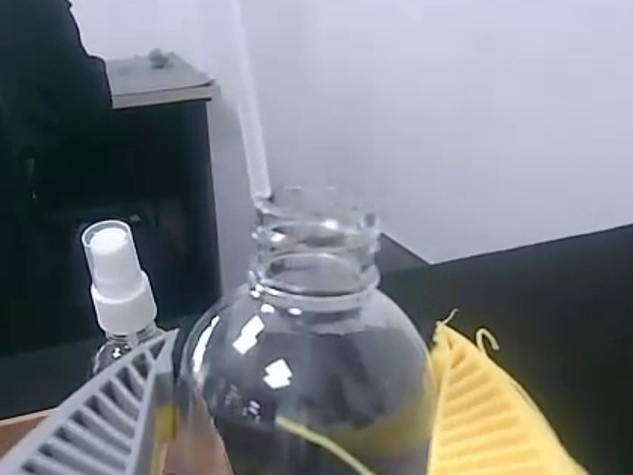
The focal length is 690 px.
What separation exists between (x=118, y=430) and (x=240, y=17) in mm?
1374

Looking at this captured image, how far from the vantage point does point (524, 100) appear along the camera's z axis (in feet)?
2.88

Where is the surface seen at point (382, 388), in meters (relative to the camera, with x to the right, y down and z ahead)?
(0.011, 0.025, 0.114)

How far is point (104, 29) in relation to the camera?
1.44m

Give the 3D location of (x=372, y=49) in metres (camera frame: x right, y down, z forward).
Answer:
(0.091, -0.309, 1.134)

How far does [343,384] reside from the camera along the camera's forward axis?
112 millimetres

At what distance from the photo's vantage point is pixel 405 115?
43.19 inches

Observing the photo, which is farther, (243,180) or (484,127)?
(243,180)

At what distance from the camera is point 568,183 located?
84.9cm

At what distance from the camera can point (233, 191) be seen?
58.84 inches

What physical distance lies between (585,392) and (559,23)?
503 millimetres

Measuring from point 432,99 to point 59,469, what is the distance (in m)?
0.99

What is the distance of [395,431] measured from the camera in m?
0.11

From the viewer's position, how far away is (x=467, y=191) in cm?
101.4

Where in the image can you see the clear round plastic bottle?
[304,413]

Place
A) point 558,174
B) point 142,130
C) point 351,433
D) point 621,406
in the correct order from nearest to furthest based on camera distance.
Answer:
point 351,433 < point 621,406 < point 558,174 < point 142,130

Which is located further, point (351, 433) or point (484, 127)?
point (484, 127)

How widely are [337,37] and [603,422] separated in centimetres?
92.6
